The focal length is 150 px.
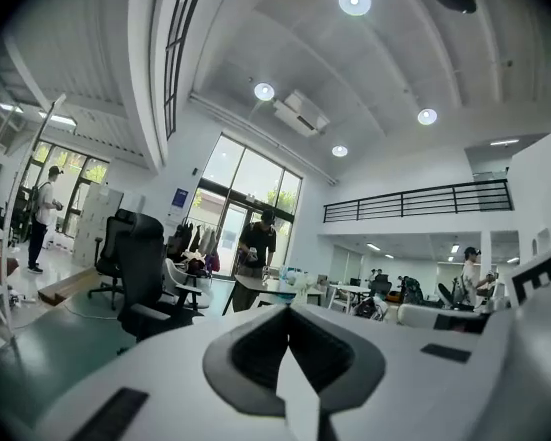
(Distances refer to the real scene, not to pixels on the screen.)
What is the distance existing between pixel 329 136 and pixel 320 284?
5657 mm

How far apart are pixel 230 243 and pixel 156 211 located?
2136 millimetres

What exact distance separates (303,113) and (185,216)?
424.6cm

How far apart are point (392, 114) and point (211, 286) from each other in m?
7.147

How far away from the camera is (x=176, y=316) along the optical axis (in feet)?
3.005

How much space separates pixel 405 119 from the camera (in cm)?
332.6

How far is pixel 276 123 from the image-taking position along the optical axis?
16.152ft

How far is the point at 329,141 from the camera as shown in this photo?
5266mm

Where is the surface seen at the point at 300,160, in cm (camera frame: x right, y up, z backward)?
(90.1, 222.0, -532.0)

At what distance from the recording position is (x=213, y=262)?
11.801ft

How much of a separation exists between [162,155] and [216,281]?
11.104 feet

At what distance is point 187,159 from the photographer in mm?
3647

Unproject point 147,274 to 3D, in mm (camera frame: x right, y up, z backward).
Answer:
(-925, -373, -866)

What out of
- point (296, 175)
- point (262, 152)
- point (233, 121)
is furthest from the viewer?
point (296, 175)

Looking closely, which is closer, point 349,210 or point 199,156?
point 199,156

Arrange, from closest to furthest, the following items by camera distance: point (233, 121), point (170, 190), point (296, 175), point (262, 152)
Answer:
point (170, 190), point (233, 121), point (262, 152), point (296, 175)

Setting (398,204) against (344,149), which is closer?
(398,204)

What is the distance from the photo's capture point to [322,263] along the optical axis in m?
5.811

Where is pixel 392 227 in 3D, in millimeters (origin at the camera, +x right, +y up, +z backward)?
(3214, -157, -3487)

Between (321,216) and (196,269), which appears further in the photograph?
(321,216)

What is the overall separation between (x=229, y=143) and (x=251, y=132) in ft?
2.592

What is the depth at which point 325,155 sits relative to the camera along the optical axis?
6.032m

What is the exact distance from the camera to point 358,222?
4449 mm
